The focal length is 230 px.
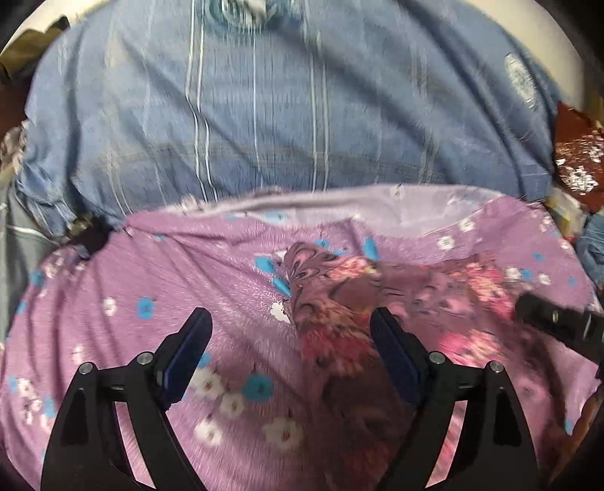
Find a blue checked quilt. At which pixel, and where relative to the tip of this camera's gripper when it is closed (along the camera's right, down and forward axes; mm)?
(282, 113), offset (-9, -194, 114)

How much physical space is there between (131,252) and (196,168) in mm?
129

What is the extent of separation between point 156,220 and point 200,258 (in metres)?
0.101

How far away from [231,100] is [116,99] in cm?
18.1

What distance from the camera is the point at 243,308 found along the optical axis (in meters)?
0.179

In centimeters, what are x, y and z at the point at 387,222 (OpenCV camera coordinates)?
(12.1, -3.2, 27.3)

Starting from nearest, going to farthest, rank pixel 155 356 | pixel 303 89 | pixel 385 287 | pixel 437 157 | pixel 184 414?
1. pixel 155 356
2. pixel 184 414
3. pixel 385 287
4. pixel 303 89
5. pixel 437 157

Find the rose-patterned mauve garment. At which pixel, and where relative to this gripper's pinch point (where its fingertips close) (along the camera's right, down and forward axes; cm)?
[377, 298], offset (6.2, 0.1, 2.4)

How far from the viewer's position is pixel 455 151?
10.09 inches

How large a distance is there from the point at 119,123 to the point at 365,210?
35.9 cm

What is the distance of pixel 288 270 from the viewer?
0.606 ft

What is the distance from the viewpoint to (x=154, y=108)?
8.76 inches

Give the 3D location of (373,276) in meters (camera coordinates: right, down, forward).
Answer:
(0.060, 0.021, 0.162)

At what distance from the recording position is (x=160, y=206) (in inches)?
10.83

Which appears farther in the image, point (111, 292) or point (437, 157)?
point (437, 157)

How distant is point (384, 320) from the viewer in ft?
0.316

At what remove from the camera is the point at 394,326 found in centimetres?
9.0

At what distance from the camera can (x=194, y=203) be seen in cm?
27.1

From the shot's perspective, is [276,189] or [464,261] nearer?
[464,261]
